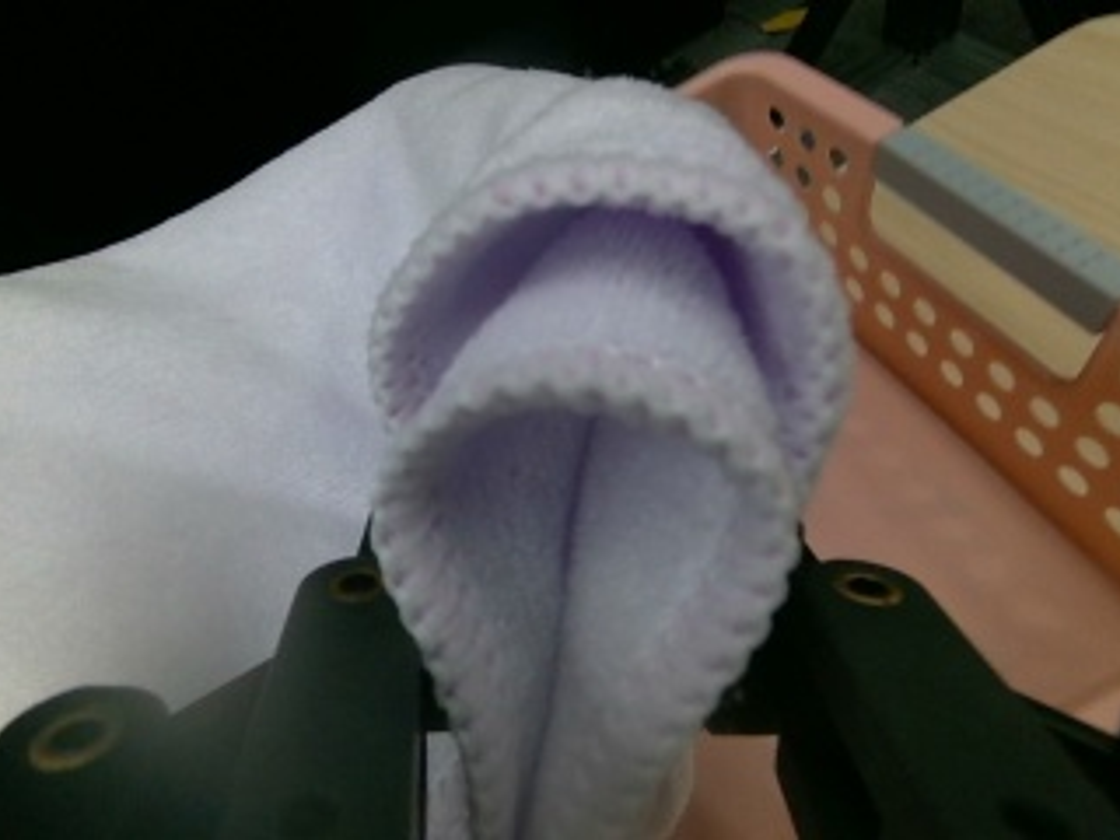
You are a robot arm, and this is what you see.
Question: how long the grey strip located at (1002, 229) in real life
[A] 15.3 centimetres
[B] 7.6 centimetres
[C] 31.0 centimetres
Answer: B

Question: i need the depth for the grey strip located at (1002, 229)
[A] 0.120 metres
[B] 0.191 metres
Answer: B

